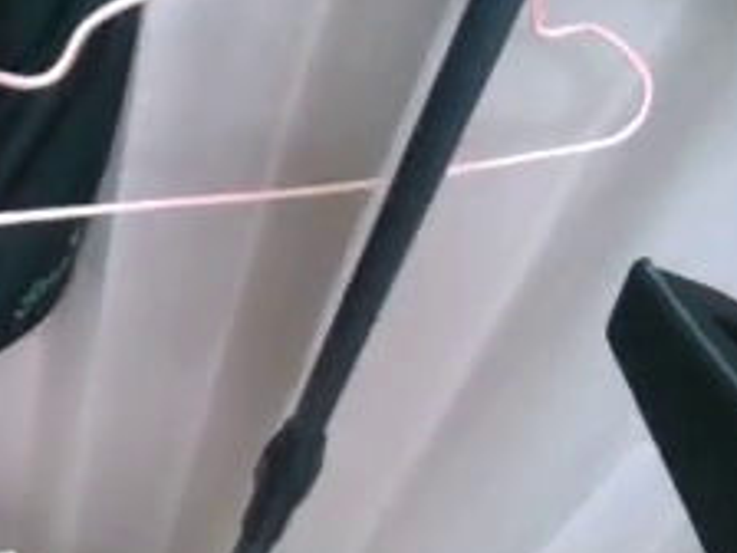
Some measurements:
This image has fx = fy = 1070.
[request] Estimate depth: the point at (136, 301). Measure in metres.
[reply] 0.929 metres
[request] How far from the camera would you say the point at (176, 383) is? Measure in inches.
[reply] 38.6 inches
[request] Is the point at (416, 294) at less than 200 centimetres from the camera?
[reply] yes
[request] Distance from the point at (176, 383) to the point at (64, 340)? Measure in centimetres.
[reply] 12.8 centimetres
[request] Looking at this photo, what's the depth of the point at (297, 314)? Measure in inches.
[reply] 34.3 inches
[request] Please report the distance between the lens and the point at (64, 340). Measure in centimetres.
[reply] 101.1 centimetres
